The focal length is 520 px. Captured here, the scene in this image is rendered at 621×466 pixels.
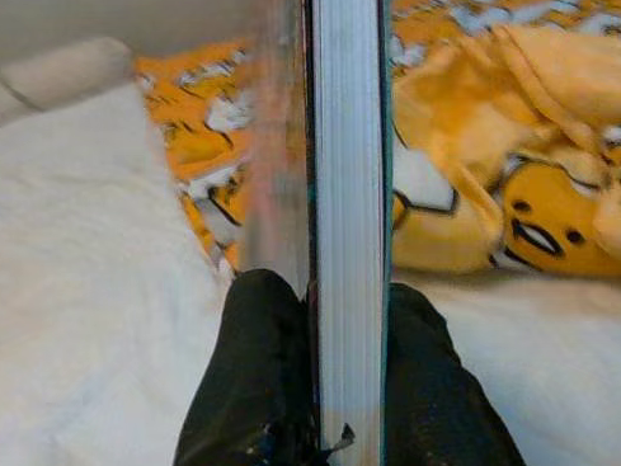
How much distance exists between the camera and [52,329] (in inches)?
17.29

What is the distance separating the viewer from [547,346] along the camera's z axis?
34.4cm

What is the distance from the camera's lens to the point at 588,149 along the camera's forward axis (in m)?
0.451

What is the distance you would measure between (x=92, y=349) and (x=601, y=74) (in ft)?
1.635

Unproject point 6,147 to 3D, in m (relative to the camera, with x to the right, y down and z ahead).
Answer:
(-0.542, -0.152, 0.900)

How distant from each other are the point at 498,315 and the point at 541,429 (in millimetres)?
87

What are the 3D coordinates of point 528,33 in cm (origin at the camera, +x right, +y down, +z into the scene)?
(20.7, -18.9, 50.6)

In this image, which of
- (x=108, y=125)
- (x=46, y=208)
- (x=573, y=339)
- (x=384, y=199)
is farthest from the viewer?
(x=108, y=125)

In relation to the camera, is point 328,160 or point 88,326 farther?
point 88,326

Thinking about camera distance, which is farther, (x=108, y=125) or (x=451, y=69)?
(x=108, y=125)

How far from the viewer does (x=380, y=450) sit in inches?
2.53

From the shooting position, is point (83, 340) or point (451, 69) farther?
point (451, 69)

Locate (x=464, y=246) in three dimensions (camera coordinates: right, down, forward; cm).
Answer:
(10.8, 1.0, 36.9)

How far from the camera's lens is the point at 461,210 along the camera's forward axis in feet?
1.224

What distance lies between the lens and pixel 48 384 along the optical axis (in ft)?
1.254

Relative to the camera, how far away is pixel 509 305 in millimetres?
374

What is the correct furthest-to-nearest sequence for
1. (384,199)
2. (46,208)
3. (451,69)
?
(46,208) > (451,69) > (384,199)

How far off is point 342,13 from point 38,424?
38.1 centimetres

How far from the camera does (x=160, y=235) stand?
0.548 meters

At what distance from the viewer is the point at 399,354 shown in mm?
69

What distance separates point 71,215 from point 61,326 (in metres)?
0.235

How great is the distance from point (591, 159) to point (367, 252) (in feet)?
1.436

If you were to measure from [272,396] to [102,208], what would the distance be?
630mm
